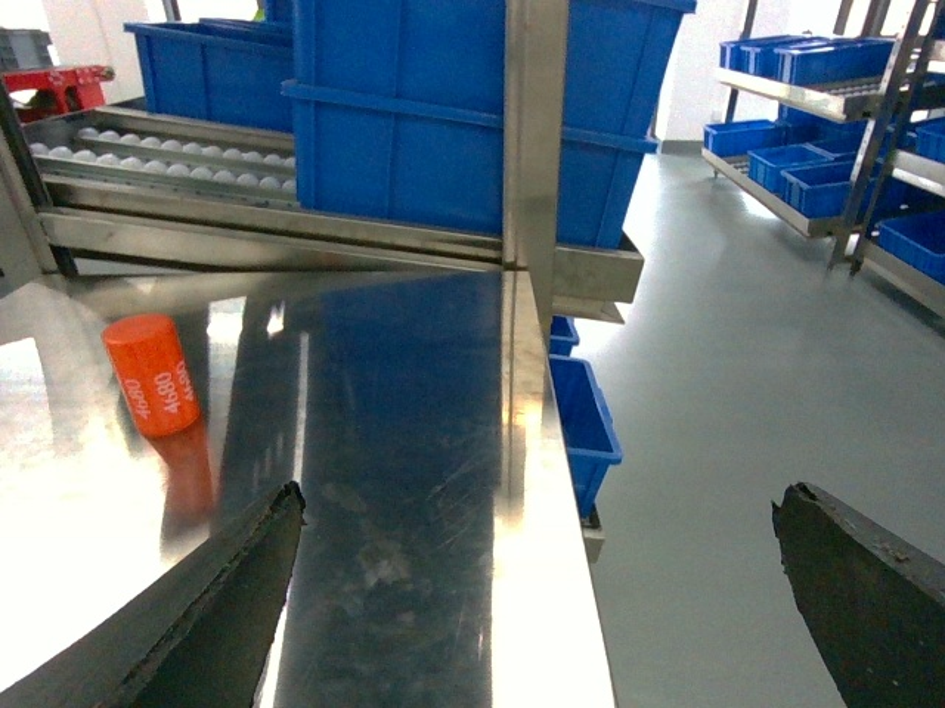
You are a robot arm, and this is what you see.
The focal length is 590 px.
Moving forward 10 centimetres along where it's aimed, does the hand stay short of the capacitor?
yes
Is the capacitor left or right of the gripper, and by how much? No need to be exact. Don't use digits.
twenty-five centimetres left
